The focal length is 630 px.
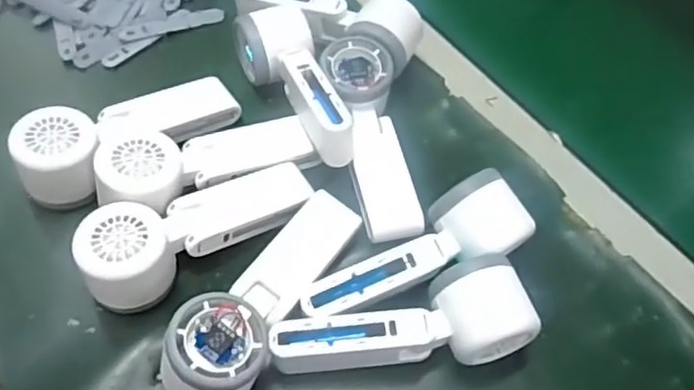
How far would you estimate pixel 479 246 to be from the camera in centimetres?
41.6

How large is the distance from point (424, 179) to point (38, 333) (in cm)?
29.7

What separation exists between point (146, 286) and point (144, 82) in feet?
0.704

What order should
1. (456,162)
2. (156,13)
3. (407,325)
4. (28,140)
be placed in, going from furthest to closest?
(156,13)
(456,162)
(28,140)
(407,325)

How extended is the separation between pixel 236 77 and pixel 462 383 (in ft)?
1.041

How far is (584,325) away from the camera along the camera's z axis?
1.422 feet

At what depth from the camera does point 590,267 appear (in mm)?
453

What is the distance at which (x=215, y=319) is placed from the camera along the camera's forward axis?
14.61 inches

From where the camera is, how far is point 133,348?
0.410 m

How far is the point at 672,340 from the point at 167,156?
0.366m

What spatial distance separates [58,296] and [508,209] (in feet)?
1.024

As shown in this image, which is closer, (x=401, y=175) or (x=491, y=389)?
(x=491, y=389)

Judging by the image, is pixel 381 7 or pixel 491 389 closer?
pixel 491 389

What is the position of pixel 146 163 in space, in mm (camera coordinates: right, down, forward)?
(-136, -21, 429)

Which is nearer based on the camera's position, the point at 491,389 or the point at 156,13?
the point at 491,389

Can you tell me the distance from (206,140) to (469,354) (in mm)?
241

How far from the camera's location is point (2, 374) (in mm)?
397

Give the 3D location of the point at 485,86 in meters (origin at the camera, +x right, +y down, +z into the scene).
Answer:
(0.123, -0.096, 0.560)

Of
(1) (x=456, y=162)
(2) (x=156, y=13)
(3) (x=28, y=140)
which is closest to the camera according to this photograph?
(3) (x=28, y=140)

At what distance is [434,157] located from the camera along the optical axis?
510mm

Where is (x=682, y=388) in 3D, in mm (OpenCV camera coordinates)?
(219, 127, 413)

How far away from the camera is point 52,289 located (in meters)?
0.432

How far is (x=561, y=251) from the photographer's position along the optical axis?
1.500 ft
